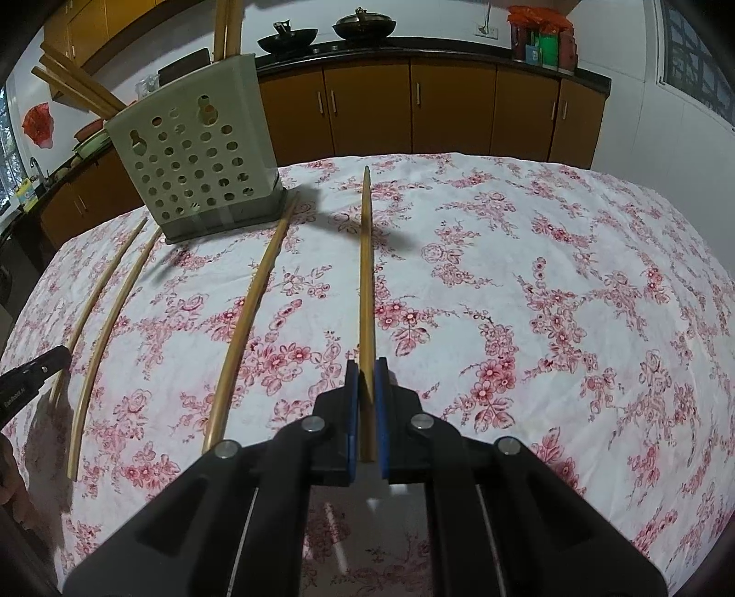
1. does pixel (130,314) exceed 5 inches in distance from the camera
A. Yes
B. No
A
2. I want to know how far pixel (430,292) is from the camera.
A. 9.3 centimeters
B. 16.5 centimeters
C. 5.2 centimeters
B
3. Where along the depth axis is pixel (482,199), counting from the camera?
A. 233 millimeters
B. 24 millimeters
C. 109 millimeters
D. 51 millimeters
A
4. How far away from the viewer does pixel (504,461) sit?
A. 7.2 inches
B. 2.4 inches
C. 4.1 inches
B
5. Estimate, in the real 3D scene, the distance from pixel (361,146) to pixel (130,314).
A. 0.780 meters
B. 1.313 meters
B
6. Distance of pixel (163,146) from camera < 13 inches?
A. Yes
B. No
A
